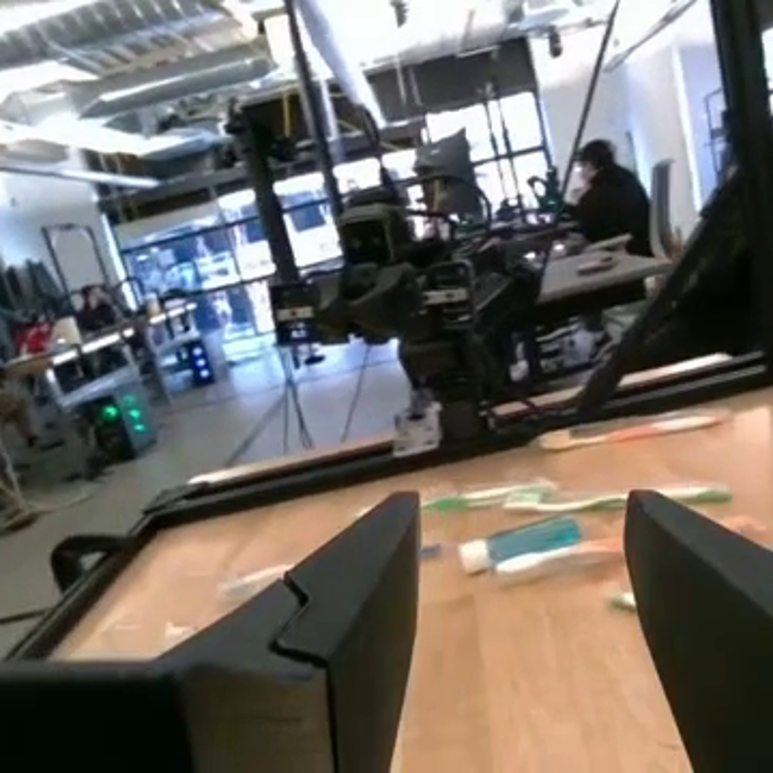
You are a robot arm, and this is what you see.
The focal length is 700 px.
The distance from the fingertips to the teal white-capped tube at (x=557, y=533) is 447 mm.
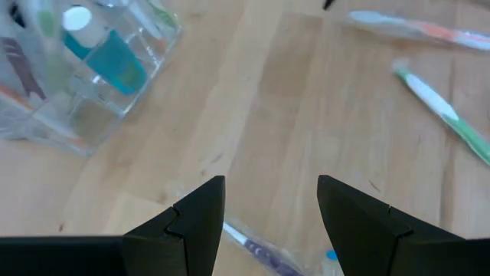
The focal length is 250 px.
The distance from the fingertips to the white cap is 185 mm.
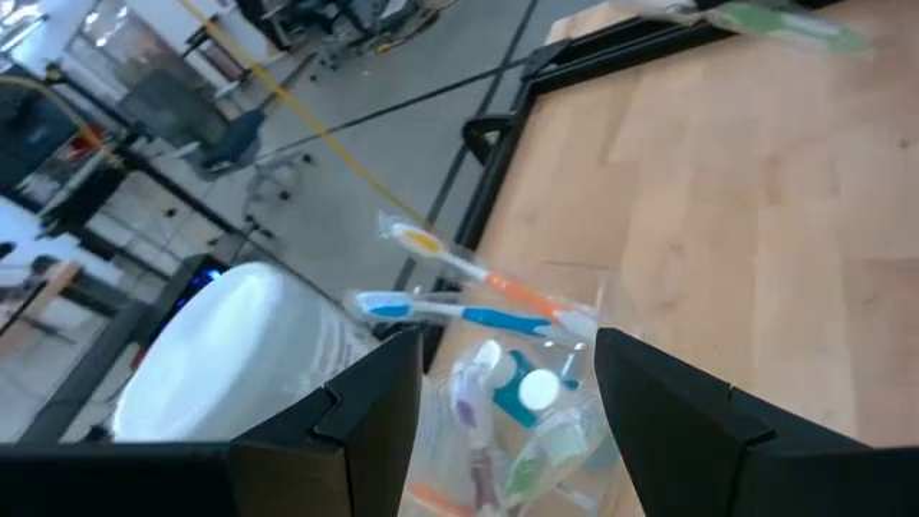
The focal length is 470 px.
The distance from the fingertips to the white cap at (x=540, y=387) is 142 mm.
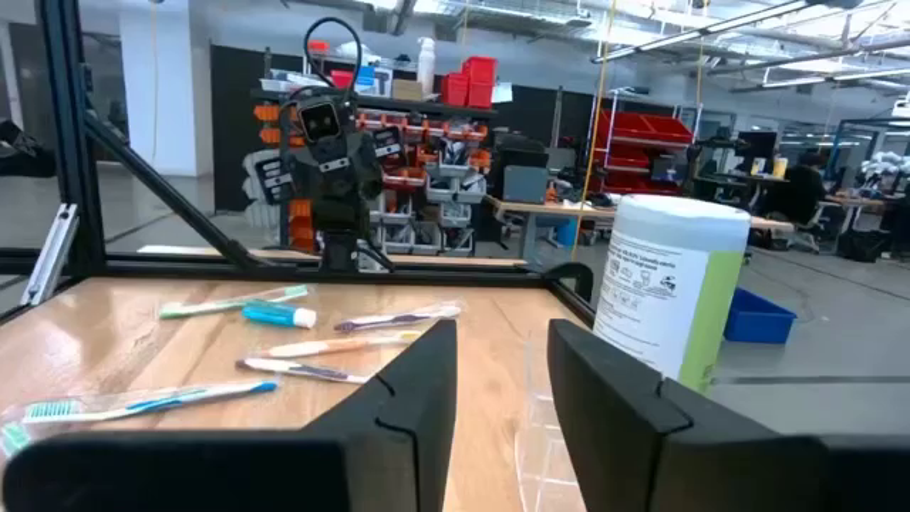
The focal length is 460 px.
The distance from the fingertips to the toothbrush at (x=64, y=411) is 431 mm.
